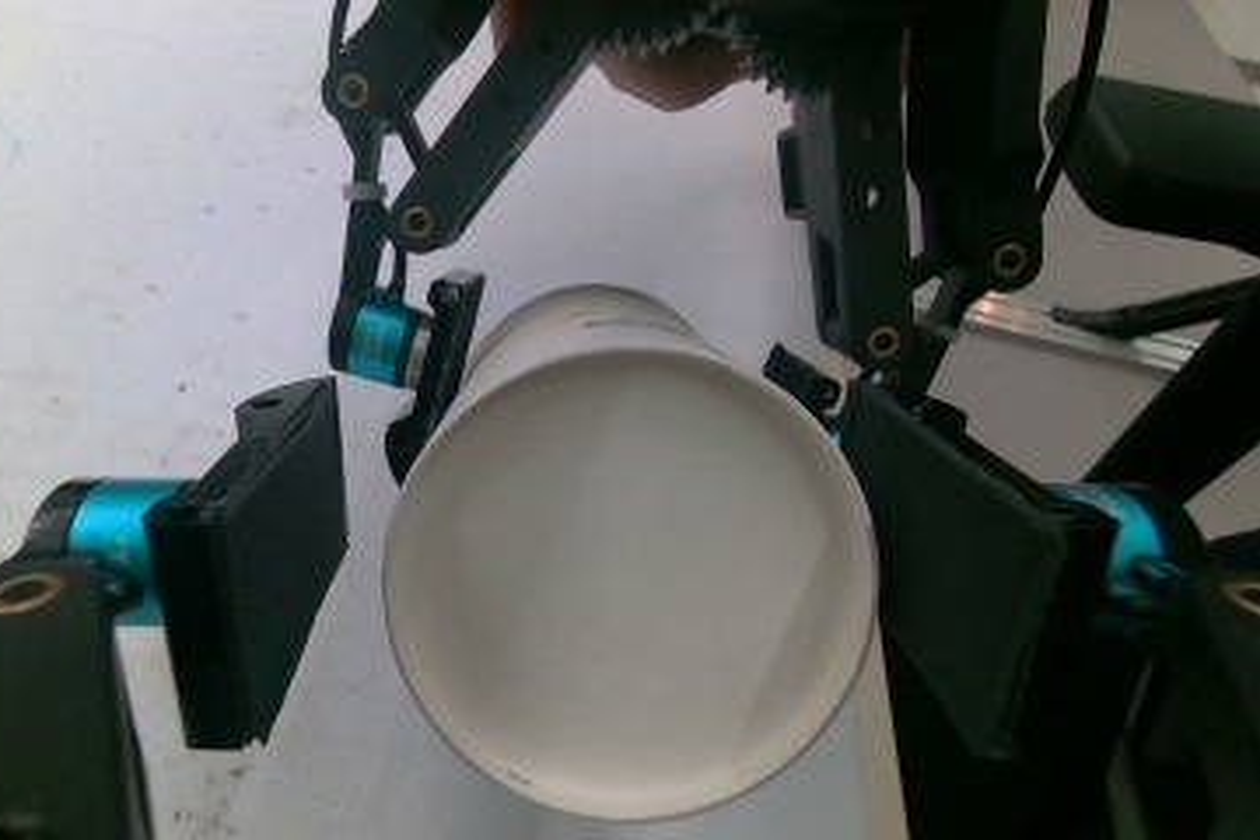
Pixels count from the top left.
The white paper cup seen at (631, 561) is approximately 2 in in width.
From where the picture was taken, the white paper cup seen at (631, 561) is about 3 in away.
